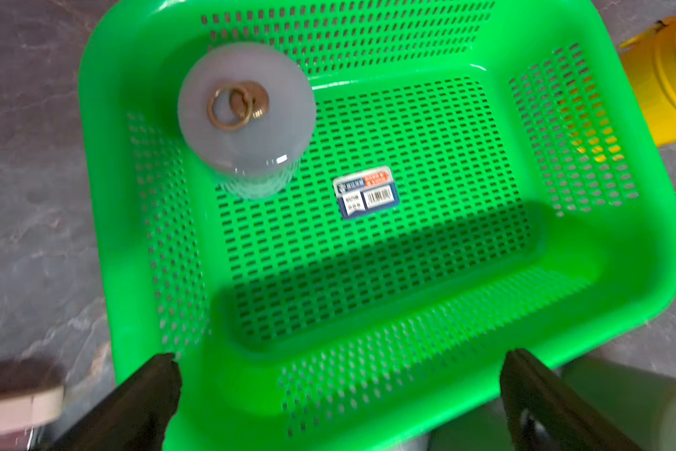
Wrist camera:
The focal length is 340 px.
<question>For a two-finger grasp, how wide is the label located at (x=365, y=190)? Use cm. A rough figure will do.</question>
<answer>4cm</answer>
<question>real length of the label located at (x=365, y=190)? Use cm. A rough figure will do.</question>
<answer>5cm</answer>
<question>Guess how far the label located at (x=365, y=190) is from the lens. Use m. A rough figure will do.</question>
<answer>0.30m</answer>
